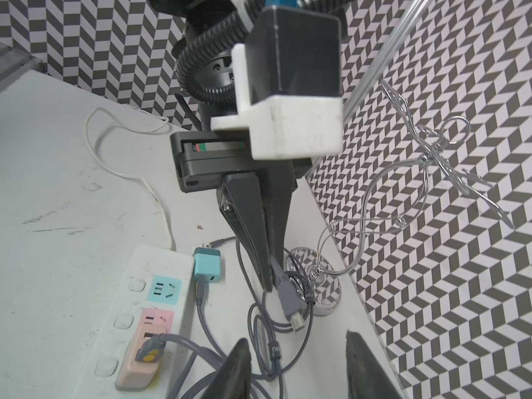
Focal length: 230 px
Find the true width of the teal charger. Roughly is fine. 4 centimetres
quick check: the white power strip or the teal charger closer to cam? the white power strip
